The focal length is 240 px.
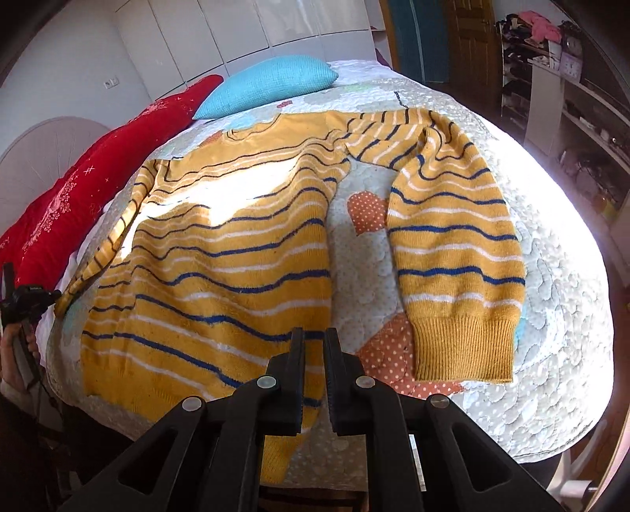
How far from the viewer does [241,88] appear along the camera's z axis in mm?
512

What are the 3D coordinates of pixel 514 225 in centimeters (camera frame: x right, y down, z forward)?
(19.0, -4.3, 16.4)

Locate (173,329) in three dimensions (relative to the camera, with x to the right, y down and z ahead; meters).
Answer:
(-0.113, 0.047, 0.172)

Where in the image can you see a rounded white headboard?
(43, 149)

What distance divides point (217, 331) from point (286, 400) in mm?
107

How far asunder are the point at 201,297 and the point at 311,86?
24.32 inches

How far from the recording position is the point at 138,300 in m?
0.185

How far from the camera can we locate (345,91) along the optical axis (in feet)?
1.486

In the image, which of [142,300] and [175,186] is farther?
[175,186]

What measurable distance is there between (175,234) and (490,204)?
342mm

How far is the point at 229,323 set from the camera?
16.3 centimetres

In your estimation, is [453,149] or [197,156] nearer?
[453,149]

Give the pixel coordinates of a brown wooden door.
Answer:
(472, 43)

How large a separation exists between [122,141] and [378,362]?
2.936 ft

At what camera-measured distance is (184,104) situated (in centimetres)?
72.5

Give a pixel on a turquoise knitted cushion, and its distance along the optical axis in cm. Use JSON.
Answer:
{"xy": [272, 84], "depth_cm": 50.5}

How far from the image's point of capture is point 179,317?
179 mm

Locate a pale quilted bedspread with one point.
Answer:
(551, 354)

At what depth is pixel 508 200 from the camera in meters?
0.182

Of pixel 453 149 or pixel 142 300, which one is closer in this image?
pixel 142 300

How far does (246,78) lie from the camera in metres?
0.505
